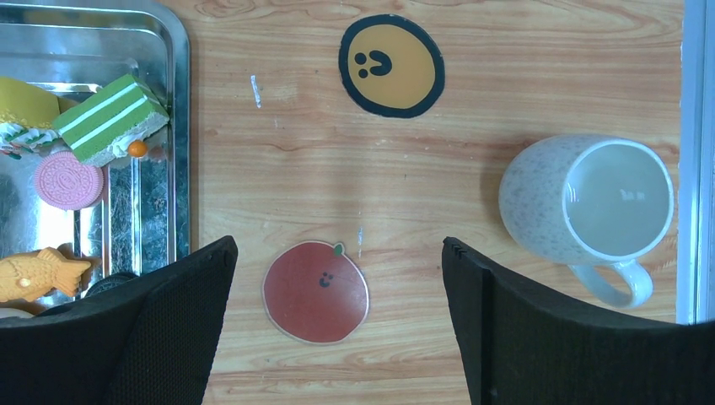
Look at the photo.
Which appears later when sweeping across the photo from right to left, the white mug or the pink cookie? Format: JSON

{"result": "the pink cookie"}

If a finger tracing straight across the picture must touch the pink cookie before the white mug, does it start from the right or left? Format: JSON

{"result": "left"}

